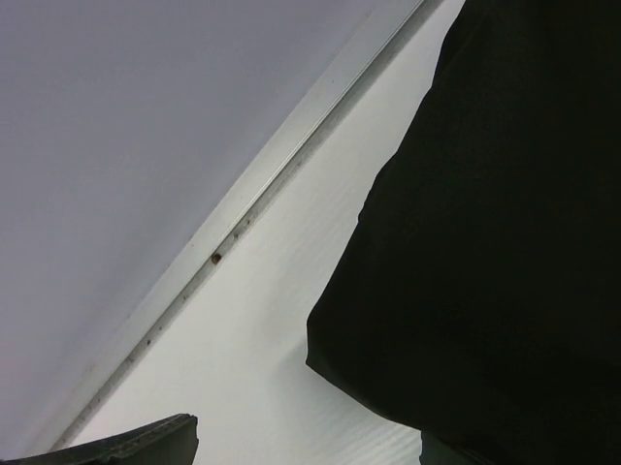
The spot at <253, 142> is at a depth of 21.7 centimeters.
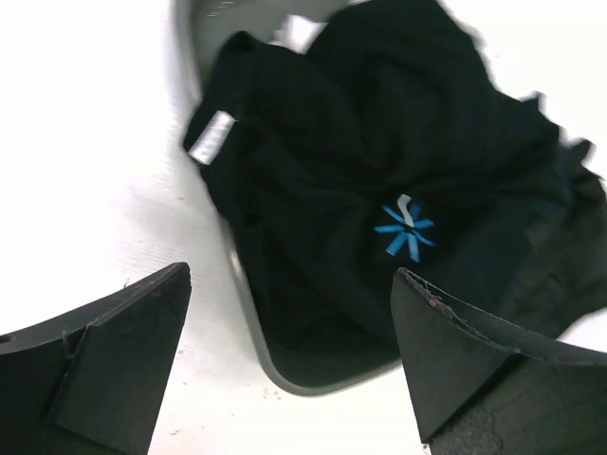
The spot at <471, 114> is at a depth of 27.0 centimeters.
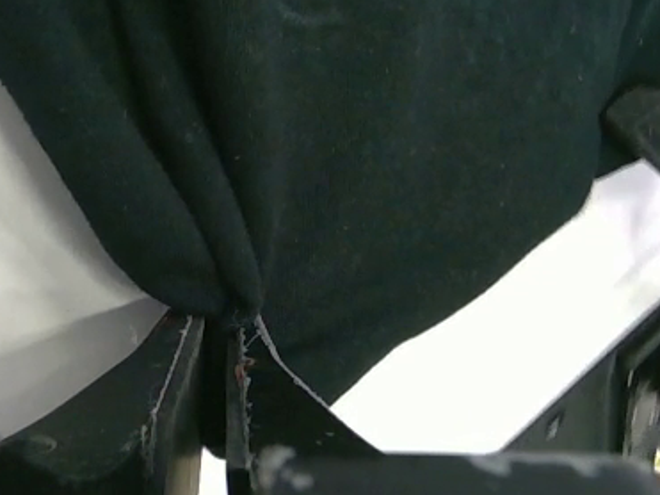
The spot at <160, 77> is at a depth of 12.6 centimeters.
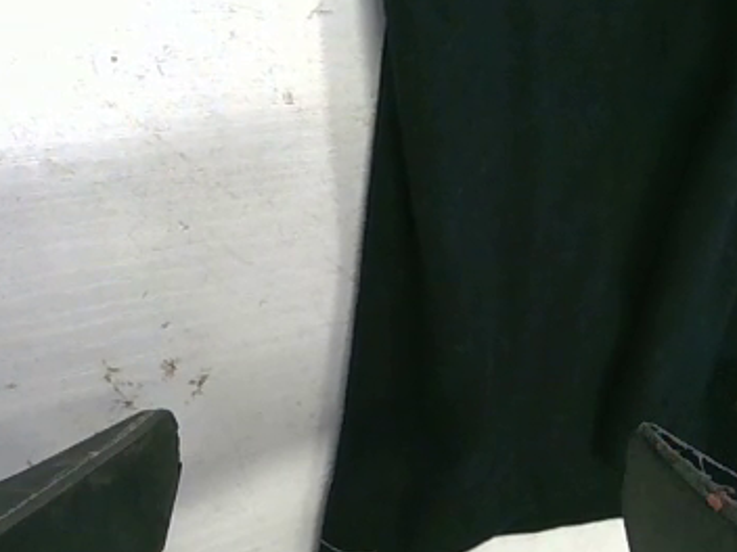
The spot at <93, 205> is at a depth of 16.9 centimeters.
